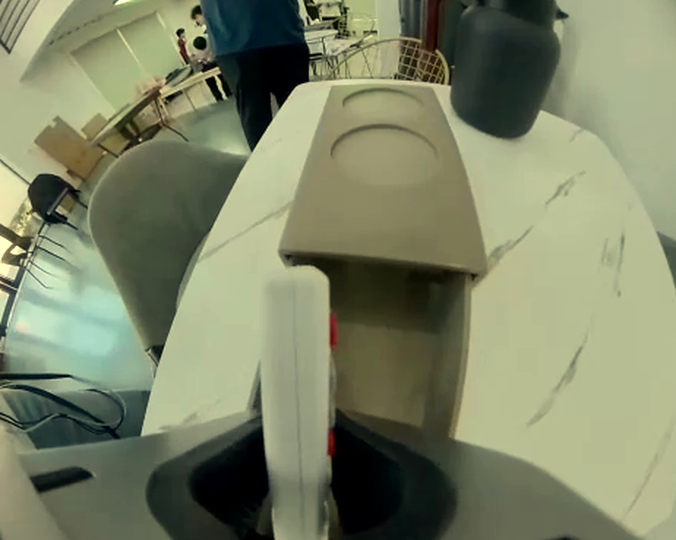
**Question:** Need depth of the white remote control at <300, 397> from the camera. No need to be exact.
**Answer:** 6 cm or so.

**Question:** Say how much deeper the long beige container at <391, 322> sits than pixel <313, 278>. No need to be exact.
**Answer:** Roughly 9 cm.

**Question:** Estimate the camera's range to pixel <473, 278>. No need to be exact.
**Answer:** Around 12 cm.

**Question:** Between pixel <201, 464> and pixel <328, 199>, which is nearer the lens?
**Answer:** pixel <201, 464>

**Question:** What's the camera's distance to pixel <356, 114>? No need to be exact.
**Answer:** Around 19 cm.

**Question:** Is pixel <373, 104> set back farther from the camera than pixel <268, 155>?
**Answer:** No.

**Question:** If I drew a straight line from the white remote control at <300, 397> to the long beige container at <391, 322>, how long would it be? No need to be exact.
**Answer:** About 11 cm, straight-line.

